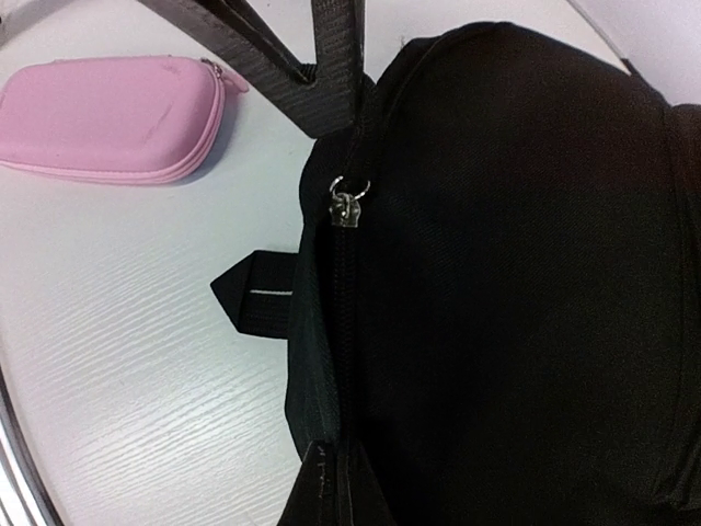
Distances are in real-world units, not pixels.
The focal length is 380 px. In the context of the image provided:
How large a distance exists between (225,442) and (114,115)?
22.4 cm

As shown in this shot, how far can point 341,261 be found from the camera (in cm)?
11.8

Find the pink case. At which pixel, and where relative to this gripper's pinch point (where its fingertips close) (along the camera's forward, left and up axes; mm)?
(111, 115), offset (114, 158, 151)

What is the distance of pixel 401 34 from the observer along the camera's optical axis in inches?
11.75

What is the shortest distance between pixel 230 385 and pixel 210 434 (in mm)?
35

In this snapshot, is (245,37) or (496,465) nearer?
(245,37)

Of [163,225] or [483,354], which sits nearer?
[483,354]

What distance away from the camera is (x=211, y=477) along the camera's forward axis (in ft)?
0.666

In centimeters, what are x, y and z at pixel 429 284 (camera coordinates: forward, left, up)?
(14.3, -3.4, -0.8)

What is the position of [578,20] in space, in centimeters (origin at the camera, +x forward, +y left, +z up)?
(34.3, -29.8, 30.8)

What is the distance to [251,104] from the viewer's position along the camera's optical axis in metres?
0.266

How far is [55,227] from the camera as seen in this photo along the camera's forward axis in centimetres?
23.1

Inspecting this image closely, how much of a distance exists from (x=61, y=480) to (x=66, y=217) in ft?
0.646

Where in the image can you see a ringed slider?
[347, 203]

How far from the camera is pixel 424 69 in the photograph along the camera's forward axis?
7.13 inches

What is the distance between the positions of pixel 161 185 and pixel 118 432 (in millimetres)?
174

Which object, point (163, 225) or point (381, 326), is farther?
point (163, 225)

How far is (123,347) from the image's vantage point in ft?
0.711

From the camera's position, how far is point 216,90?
0.758 ft
